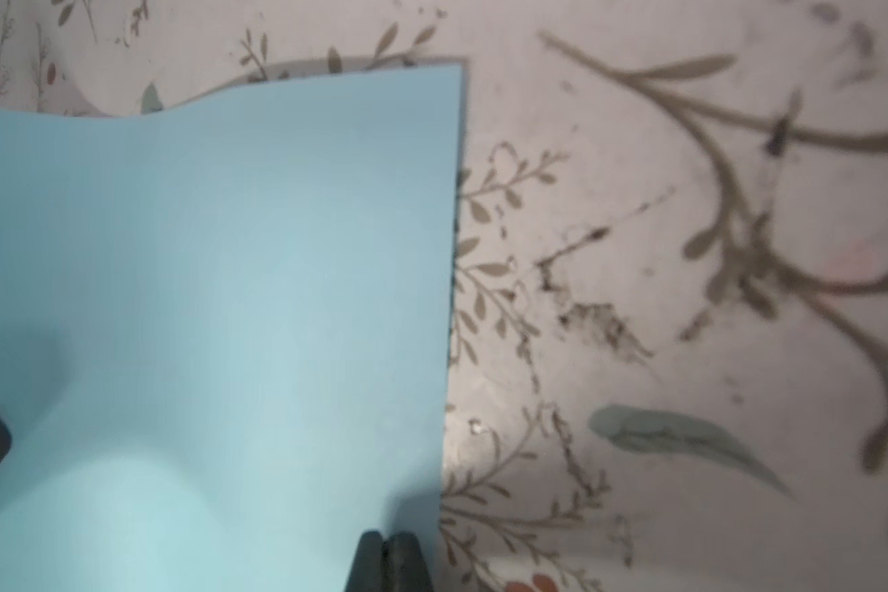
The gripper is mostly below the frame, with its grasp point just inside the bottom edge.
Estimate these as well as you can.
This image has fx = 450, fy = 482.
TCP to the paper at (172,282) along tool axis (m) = 0.045
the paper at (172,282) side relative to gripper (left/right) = left
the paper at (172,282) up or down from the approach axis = up
